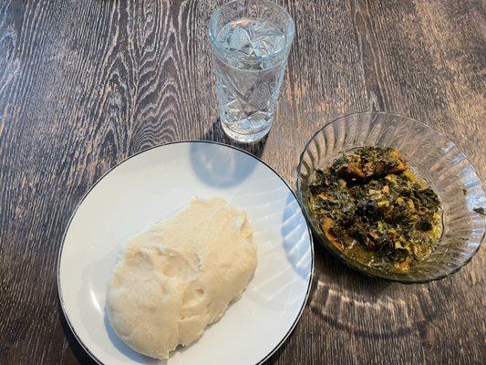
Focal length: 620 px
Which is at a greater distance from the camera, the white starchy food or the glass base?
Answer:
glass base
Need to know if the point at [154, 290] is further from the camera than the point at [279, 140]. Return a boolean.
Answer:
false
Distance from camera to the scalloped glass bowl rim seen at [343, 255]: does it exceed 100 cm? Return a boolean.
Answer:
false
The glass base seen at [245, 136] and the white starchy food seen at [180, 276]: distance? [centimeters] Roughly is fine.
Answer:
20
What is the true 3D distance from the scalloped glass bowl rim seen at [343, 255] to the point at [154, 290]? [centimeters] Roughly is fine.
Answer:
19
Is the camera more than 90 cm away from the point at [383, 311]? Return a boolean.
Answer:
false
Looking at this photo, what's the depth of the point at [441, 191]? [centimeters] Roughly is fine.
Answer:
69
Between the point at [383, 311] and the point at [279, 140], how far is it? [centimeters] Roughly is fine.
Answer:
23
